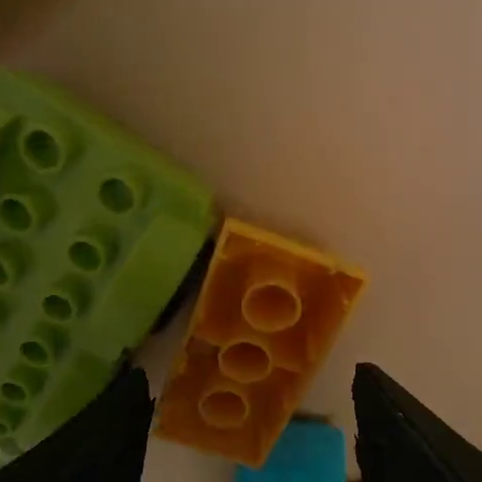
<question>Does the green block at (x=52, y=231) have to shift right or left so it's in the horizontal middle of the photo?</question>
<answer>right</answer>
<question>For a robot that picked up the blue block at (x=303, y=452), which way would it carry it to reach the green block at (x=52, y=231), left or right in the frame?</question>
<answer>left</answer>
<question>To get to the upside-down orange-yellow block at (x=273, y=306) in this view, which way must the green block at (x=52, y=231) slide, left or right?</question>
<answer>right</answer>
<question>In image coordinates, must the upside-down orange-yellow block at (x=273, y=306) move up or down to reach the green block at (x=52, y=231)?</question>
<answer>up</answer>
<question>vertically in the picture, does the upside-down orange-yellow block at (x=273, y=306) go down or up to reach the blue block at (x=303, y=452)?</question>
<answer>down</answer>
<question>is the upside-down orange-yellow block at (x=273, y=306) narrow enough for a gripper opening of 0.072 m? Write 1 for yes and 0 for no.</question>
<answer>1</answer>
